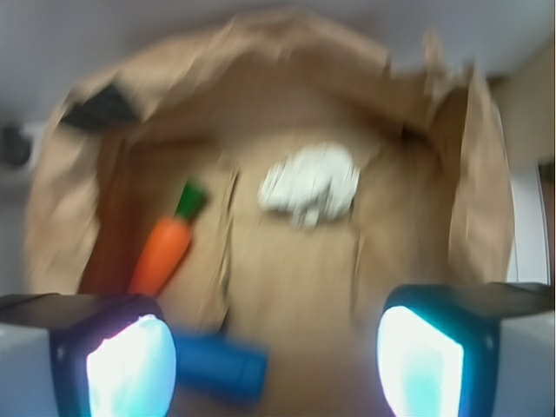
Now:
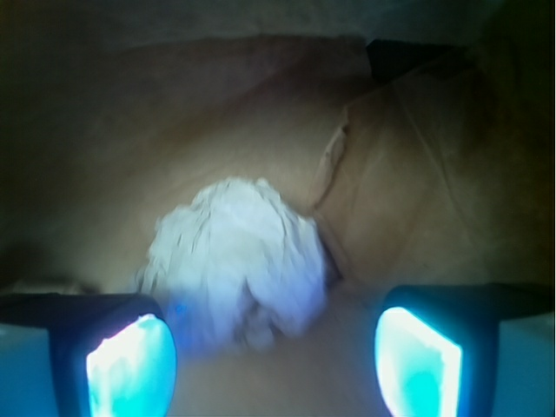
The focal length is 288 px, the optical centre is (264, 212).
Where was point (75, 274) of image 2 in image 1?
[230, 164]
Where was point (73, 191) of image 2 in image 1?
[249, 127]
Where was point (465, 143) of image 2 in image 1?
[427, 179]
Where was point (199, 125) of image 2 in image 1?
[317, 125]
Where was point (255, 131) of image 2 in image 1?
[340, 138]
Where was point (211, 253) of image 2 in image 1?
[320, 168]
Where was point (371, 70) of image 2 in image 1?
[400, 134]
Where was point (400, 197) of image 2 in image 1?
[391, 192]
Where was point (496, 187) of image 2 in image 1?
[434, 203]
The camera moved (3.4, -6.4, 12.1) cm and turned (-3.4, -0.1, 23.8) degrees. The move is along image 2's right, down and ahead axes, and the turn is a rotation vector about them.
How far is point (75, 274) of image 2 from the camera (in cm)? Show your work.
Match in image 1: (230, 164)
Lens distortion: too large to triangulate
Depth by eye ≈ 11.5 cm
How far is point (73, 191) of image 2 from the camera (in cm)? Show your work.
Match in image 1: (249, 127)
Lens distortion: too large to triangulate
Depth by eye ≈ 11.0 cm
